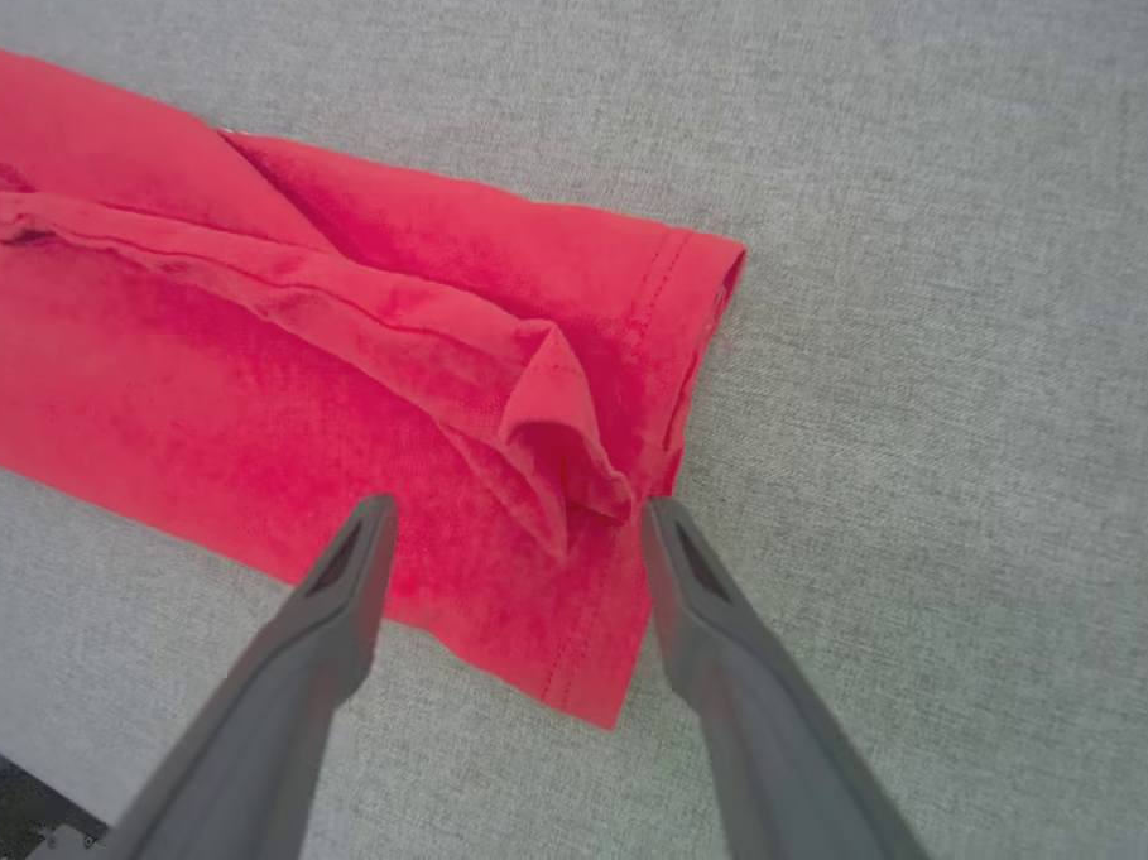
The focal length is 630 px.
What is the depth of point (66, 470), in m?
0.194
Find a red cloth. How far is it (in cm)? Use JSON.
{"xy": [417, 344], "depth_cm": 13.9}
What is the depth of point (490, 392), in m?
0.138
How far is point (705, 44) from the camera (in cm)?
17.0
